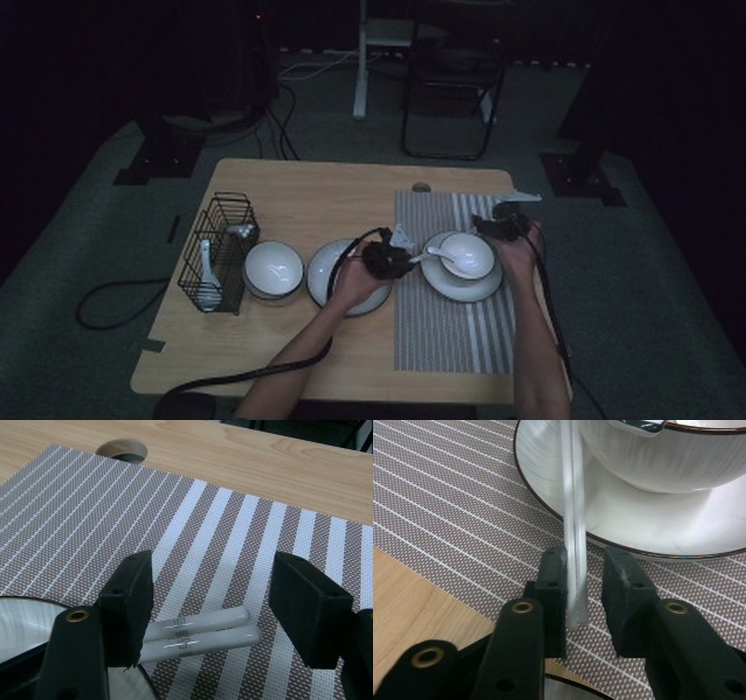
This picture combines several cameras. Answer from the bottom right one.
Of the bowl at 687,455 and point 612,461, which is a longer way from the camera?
point 612,461
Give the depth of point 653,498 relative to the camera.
16.1 cm
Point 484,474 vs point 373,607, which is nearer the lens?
point 373,607
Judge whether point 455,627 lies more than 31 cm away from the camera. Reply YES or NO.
NO
